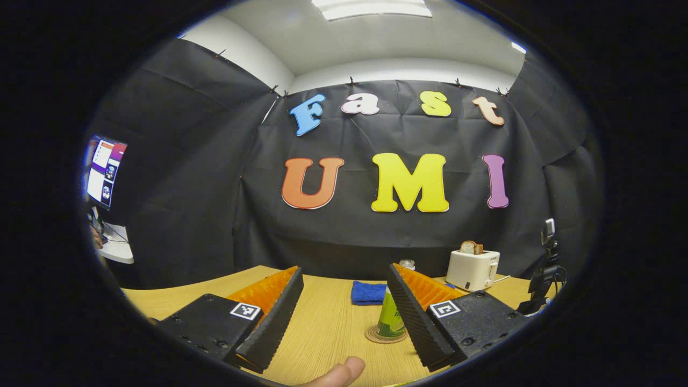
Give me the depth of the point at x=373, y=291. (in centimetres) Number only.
44.9
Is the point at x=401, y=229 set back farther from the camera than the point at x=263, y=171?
No.
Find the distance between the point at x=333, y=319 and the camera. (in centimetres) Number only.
29.8
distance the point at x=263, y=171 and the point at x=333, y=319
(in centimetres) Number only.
78.3
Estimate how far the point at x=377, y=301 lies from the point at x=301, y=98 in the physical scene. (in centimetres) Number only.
128.9
